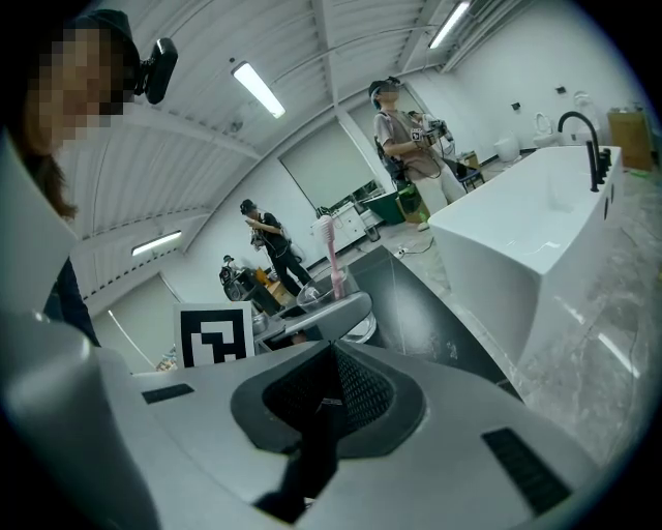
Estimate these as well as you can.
From the viewpoint of this photo, the surface at x=352, y=166 is 10.3 ft away.
From the viewpoint of this photo, the surface at x=259, y=245 is 6.6 ft away.
From the viewpoint of this photo, the surface at x=279, y=248 is 6.9 ft away.
From the viewpoint of this photo, the surface at x=344, y=263 is 9.2 ft away.
From the viewpoint of this photo, the surface at x=281, y=332 is 0.4 ft away.
